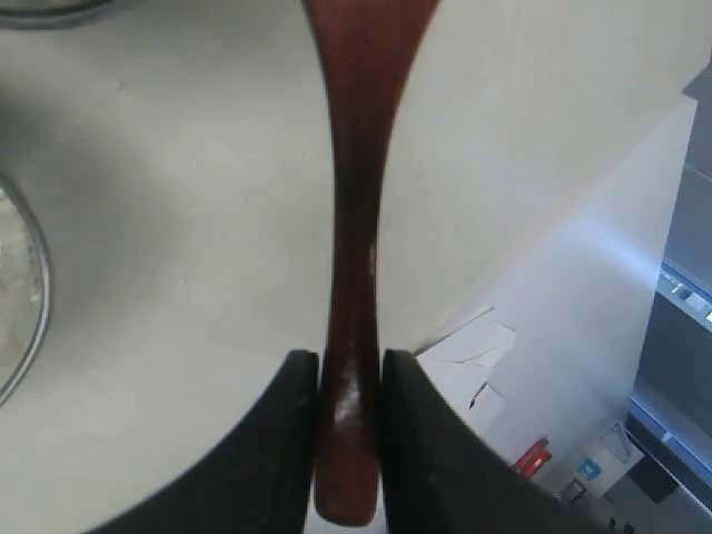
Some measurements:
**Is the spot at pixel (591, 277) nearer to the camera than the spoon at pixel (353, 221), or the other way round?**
The spoon at pixel (353, 221) is nearer.

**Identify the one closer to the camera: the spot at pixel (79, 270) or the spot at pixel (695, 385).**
The spot at pixel (79, 270), it seems.

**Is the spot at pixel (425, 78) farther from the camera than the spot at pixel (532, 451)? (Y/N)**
N.

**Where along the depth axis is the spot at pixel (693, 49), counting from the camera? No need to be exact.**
42 cm from the camera.

